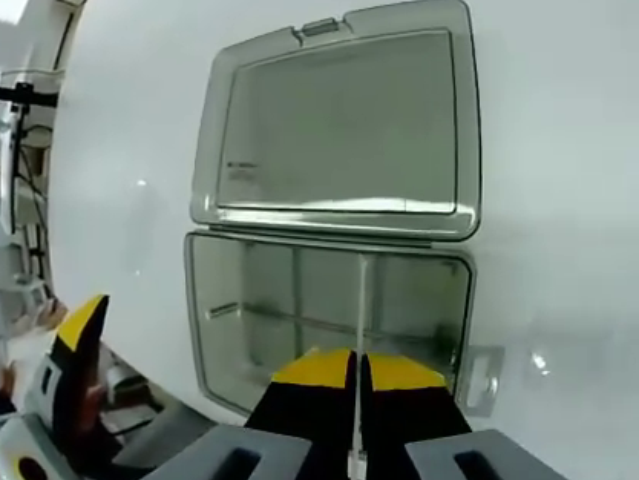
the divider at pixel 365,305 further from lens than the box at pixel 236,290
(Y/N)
N.
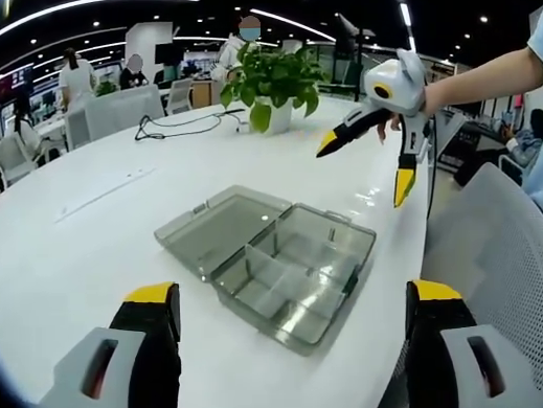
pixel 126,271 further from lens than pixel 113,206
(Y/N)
N.
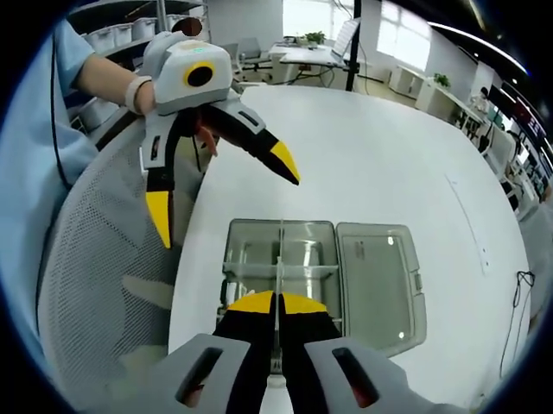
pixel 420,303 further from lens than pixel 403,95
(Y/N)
N.
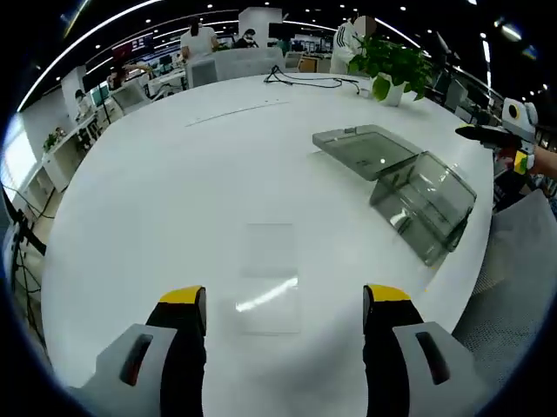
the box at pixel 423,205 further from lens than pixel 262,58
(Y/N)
N.
